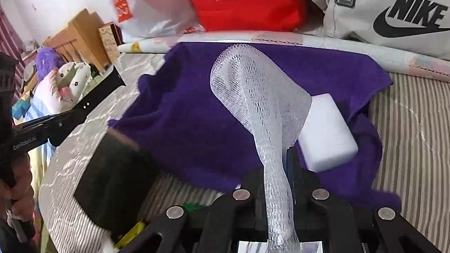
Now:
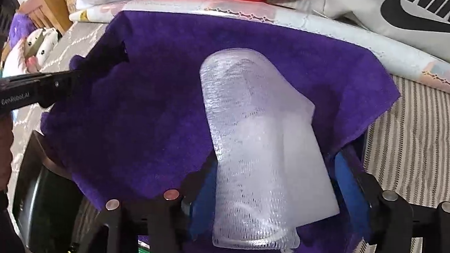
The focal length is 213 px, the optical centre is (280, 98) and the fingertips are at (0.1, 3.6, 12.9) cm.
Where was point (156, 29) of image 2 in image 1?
[211, 55]
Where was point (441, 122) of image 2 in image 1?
[431, 100]
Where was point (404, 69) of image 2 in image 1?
[395, 66]
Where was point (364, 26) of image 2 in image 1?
[364, 41]
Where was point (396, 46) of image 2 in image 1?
[387, 50]
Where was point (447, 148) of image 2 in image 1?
[438, 118]
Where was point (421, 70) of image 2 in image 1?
[407, 64]
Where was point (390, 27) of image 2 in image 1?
[382, 38]
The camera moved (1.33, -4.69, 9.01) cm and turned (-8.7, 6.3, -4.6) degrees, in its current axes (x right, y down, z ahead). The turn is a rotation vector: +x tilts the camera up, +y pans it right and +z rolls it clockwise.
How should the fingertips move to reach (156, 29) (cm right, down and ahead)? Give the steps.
Match in image 1: (211, 55)
Lens distortion: too large to triangulate
Depth ≈ 22.3 cm
Right of the camera ≈ -15.4 cm
Down from the camera ≈ -8.6 cm
From the fingertips = (right, down, depth) - fingertips = (-15.4, -8.6, 22.3) - (0.1, 3.6, 12.9) = (-15.5, -12.2, 9.4) cm
Between the fingers? no
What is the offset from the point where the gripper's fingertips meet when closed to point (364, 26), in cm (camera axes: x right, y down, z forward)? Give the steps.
Match in image 1: (364, 41)
Lens distortion: too large to triangulate
Depth ≈ 20.7 cm
Right of the camera ≈ 9.0 cm
Down from the camera ≈ -7.7 cm
From the fingertips = (right, down, depth) - fingertips = (9.0, -7.7, 20.7) - (0.1, 3.6, 12.9) = (8.9, -11.3, 7.8) cm
Between the fingers? no
